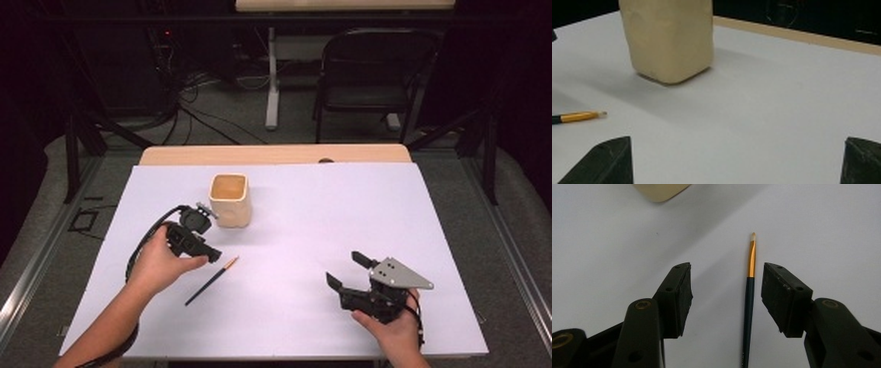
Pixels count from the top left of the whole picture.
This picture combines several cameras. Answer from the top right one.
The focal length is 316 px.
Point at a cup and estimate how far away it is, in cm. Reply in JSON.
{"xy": [667, 22], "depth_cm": 30.6}
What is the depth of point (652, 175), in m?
0.235
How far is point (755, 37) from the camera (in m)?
0.470
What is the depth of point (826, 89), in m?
0.329
